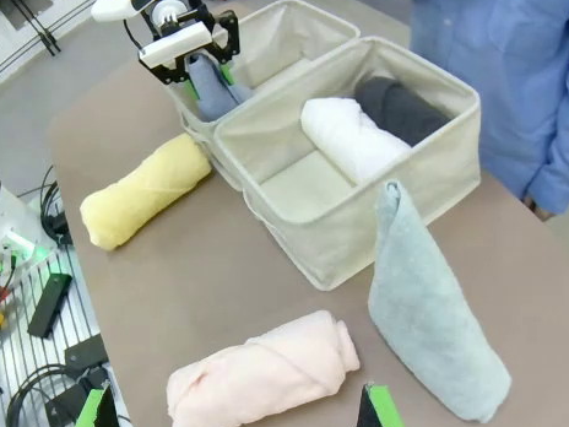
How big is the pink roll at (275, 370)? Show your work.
Real span ≈ 21.3 cm
Edges: (168, 410), (352, 343)
Span in the image = √((352 - 168)² + (410 - 343)²) = 196 px
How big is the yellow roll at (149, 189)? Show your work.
Real span ≈ 21.7 cm
Edges: (88, 232), (202, 153)
Span in the image = √((202 - 88)² + (232 - 153)²) = 139 px
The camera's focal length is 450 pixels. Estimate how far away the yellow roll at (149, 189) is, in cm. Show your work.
Depth = focal length × real span / span in the image = 450 × 21.7 / 139 = 70.3 cm
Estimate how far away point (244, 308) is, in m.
0.583
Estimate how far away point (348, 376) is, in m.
0.490
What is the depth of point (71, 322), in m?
0.890
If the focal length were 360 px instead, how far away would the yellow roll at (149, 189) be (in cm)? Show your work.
Depth = focal length × real span / span in the image = 360 × 21.7 / 139 = 56.2 cm
